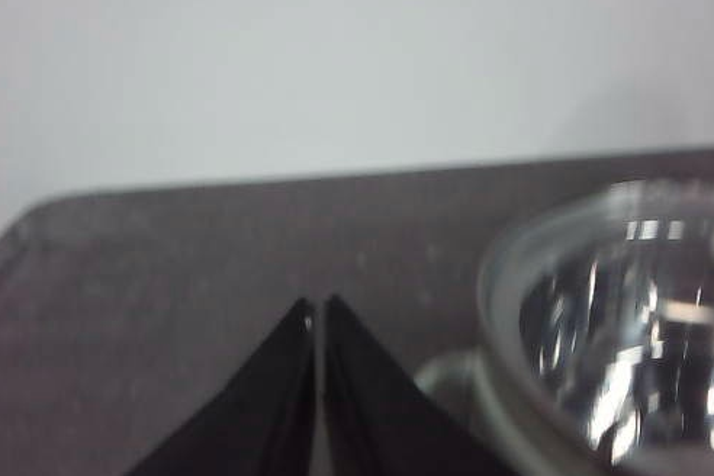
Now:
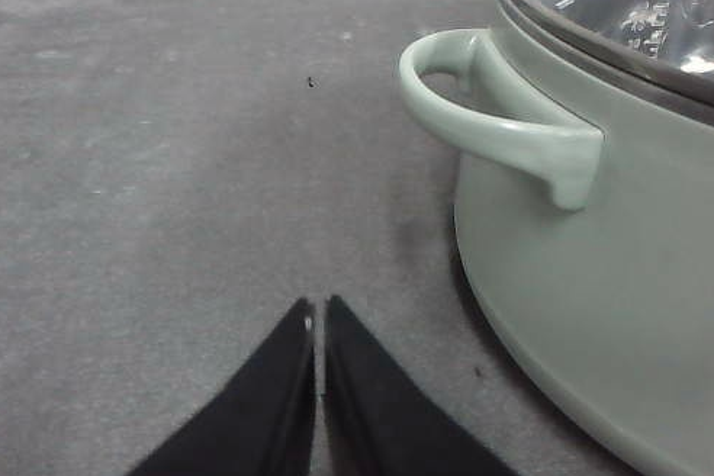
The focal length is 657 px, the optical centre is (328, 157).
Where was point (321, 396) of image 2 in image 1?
on the gripper
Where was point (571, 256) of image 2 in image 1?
out of view
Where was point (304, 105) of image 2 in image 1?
hidden
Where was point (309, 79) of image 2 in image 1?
hidden
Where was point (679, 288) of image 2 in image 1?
out of view
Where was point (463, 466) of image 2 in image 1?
on the gripper
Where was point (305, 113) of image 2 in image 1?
hidden
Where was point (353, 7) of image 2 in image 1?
[366, 225]
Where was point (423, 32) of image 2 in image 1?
[430, 252]
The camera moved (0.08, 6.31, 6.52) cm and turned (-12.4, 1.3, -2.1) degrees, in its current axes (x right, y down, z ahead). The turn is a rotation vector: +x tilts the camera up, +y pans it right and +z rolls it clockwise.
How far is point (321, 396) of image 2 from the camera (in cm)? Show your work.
Match in image 1: it moves with the camera, so can't triangulate
Depth by eye ≈ 12.5 cm
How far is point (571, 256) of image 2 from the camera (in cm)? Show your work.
Match in image 1: out of view, so can't triangulate
Depth by eye ≈ 19.3 cm
